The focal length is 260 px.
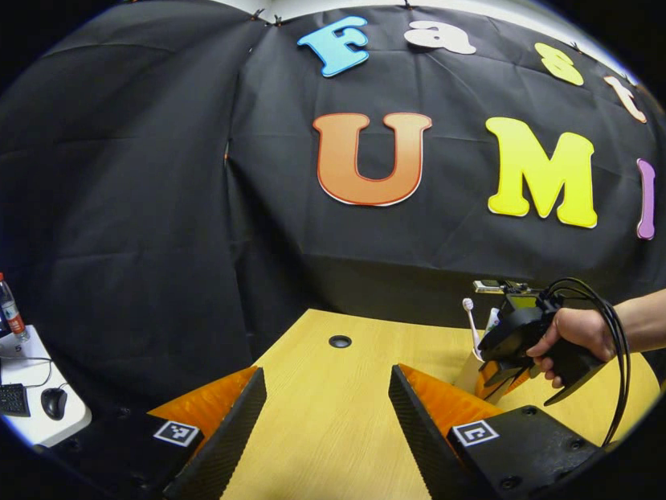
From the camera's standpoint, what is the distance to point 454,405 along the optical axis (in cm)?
8.5

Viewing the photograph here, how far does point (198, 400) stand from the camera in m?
0.088

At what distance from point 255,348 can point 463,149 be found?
947 millimetres

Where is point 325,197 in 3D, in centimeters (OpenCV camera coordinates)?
(-2.0, -16.3, 68.6)

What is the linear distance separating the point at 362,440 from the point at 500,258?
555 mm

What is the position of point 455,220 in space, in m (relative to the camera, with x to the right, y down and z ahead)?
(0.303, -0.086, 0.581)

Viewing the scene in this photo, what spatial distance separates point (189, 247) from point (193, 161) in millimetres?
267

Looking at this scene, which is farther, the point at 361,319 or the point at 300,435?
the point at 361,319

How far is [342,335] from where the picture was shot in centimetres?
59.9

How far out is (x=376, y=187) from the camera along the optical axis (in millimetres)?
647

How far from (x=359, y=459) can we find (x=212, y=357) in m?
0.571

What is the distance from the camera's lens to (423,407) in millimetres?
87

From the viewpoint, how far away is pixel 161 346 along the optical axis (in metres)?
0.523

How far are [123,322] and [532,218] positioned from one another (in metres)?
1.054

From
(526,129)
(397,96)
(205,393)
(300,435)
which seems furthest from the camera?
(397,96)

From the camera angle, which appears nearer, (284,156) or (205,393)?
(205,393)

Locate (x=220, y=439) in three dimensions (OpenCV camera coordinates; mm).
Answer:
(-43, 79, 63)

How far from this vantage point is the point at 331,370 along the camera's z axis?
17.92 inches

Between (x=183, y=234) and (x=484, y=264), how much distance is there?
2.524ft

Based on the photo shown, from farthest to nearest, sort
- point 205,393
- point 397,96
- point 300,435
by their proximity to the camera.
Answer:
point 397,96 → point 300,435 → point 205,393

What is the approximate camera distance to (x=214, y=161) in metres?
0.636

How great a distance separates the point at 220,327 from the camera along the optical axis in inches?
26.42

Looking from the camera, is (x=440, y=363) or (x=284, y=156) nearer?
(x=440, y=363)
